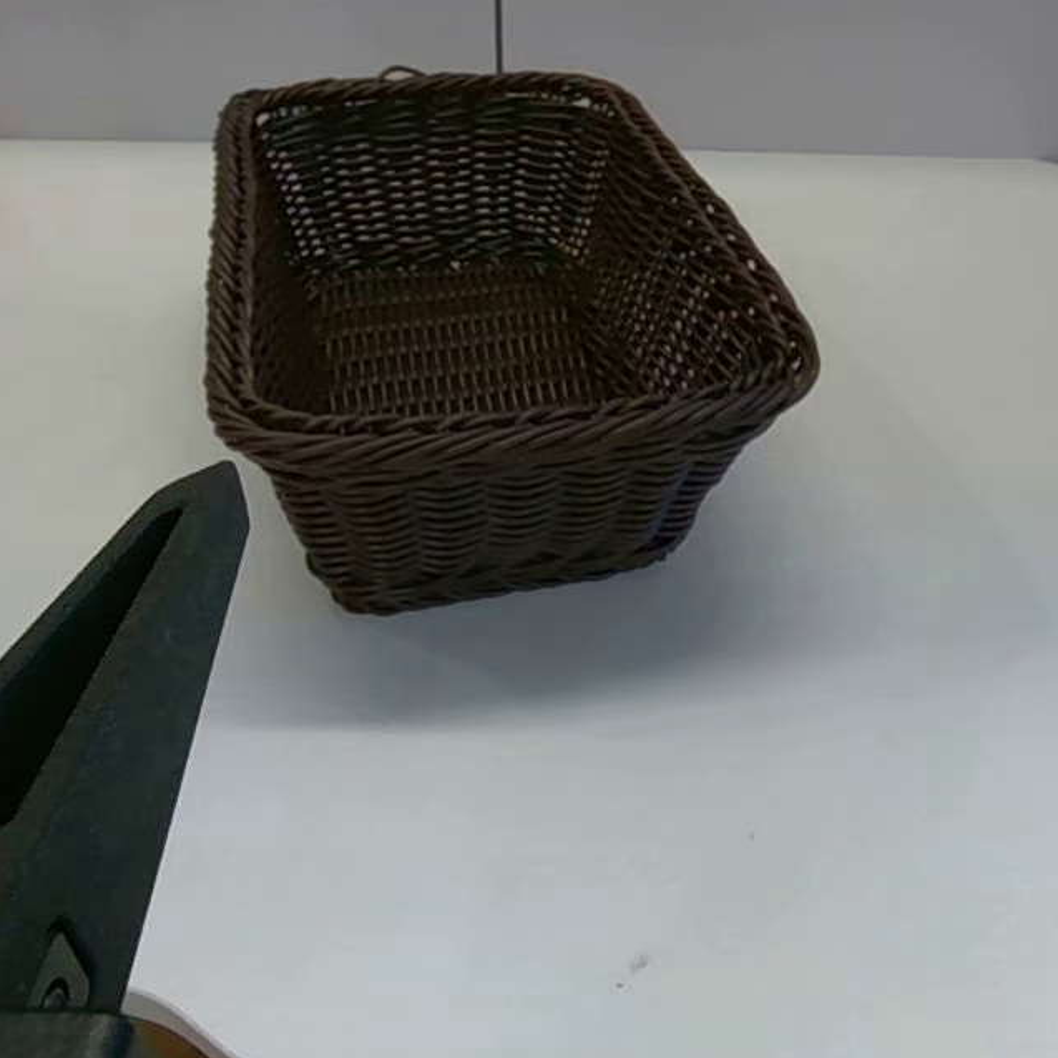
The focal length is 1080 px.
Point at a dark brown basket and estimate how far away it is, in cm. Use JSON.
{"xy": [514, 341], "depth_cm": 52.6}
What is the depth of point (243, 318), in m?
0.358
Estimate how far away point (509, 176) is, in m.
0.556
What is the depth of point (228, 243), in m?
0.398
